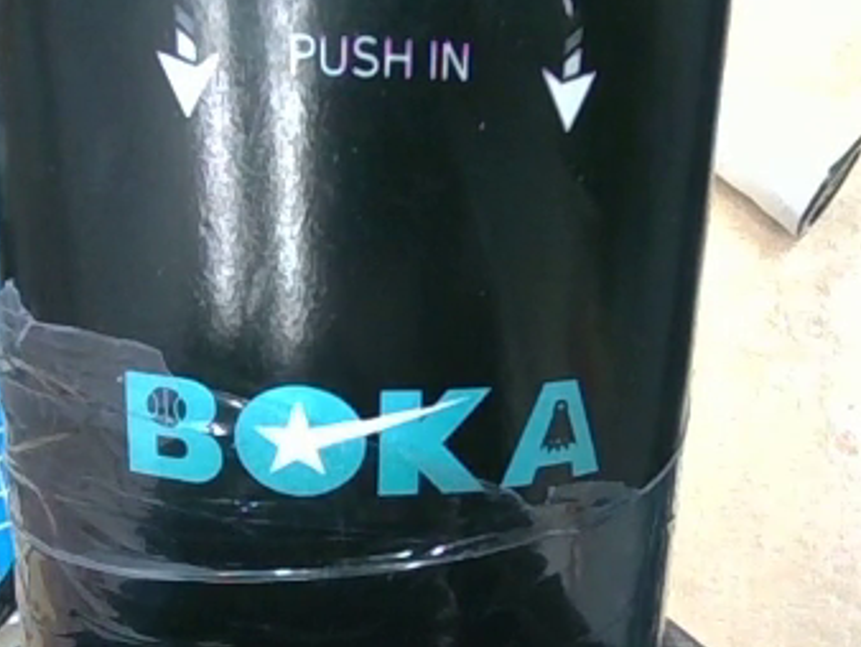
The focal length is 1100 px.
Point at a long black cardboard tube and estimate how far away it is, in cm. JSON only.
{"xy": [352, 110], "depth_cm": 6.9}
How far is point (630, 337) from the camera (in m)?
0.082
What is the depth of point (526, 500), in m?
0.081
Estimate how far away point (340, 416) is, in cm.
7.5
